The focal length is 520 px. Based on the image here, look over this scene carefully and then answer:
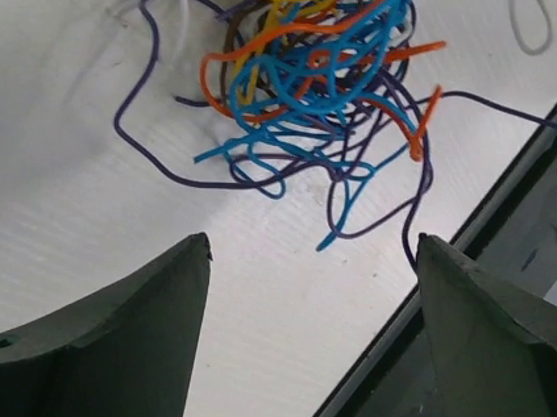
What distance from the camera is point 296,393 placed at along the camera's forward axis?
11.84 inches

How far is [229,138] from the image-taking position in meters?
0.20

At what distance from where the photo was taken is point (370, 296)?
299mm

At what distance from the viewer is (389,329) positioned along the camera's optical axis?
0.33 meters

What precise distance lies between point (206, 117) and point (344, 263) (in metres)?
0.12

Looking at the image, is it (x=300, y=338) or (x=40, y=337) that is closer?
(x=40, y=337)

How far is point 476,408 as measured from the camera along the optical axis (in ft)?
0.32

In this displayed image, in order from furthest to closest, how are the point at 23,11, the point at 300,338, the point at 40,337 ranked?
the point at 300,338
the point at 23,11
the point at 40,337

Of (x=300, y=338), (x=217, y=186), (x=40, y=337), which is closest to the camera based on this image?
(x=40, y=337)

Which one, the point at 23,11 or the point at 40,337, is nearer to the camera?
the point at 40,337

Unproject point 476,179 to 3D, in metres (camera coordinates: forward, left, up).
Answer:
(0.307, -0.121, 0.018)

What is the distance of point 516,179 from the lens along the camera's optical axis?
339 millimetres

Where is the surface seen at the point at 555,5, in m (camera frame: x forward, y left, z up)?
(0.277, -0.158, 0.116)

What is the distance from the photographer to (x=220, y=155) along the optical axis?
203mm

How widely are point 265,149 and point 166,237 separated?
0.05 metres

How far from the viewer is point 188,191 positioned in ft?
0.67

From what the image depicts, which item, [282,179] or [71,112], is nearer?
[71,112]

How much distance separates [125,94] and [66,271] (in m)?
0.07

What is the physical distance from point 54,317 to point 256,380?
0.20m

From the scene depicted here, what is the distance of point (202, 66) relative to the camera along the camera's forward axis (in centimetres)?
18.1

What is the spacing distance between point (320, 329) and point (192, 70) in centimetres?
16.4

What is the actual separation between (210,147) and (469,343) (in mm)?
128

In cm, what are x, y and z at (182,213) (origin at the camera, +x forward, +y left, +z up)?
(20.5, 3.7, -0.2)
